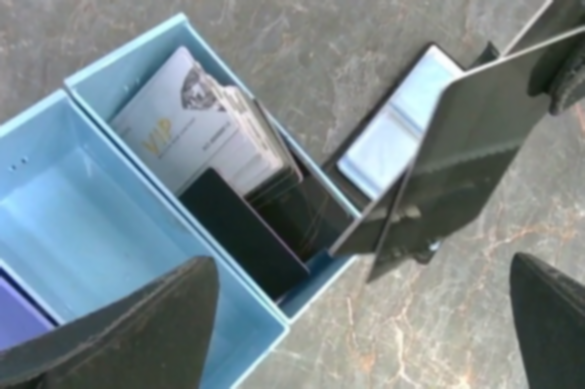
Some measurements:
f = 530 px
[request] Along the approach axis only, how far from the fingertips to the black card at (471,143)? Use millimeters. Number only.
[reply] 17
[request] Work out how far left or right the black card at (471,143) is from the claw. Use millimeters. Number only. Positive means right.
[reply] +28
